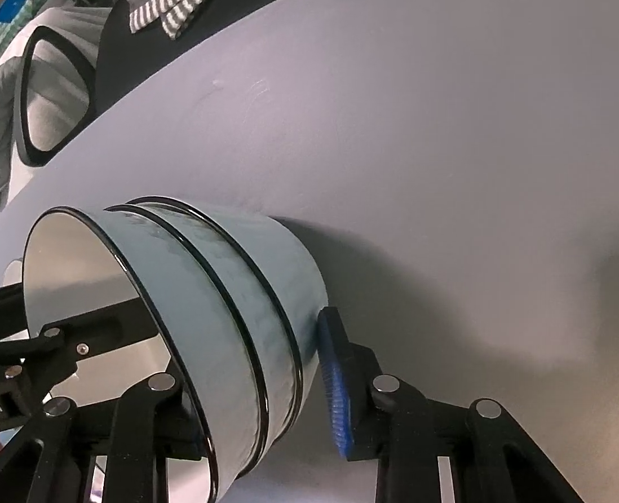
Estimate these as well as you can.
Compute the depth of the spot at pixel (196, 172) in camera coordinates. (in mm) 196 millimeters
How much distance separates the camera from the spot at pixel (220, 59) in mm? 175 millimeters
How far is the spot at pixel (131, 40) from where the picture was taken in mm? 472 millimeters
